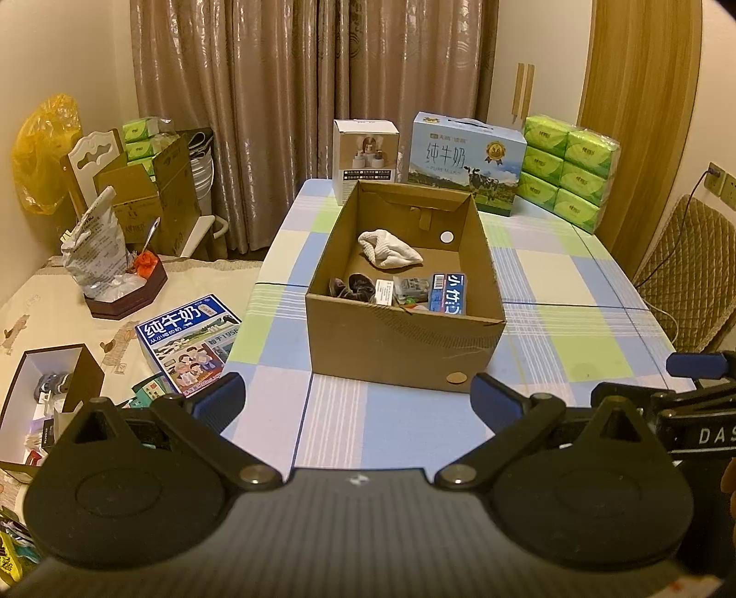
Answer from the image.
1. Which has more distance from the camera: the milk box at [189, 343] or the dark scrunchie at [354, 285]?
milk box
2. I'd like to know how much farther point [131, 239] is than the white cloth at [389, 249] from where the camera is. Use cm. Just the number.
46.2
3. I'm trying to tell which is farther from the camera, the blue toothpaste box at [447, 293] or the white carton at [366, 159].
white carton
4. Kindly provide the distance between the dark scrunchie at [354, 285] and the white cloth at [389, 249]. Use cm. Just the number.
14.3
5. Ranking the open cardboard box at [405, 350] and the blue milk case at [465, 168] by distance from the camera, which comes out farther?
blue milk case
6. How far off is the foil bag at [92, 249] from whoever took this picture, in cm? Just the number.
85.1
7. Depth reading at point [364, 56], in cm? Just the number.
130.7
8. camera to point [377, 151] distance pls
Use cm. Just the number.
71.6
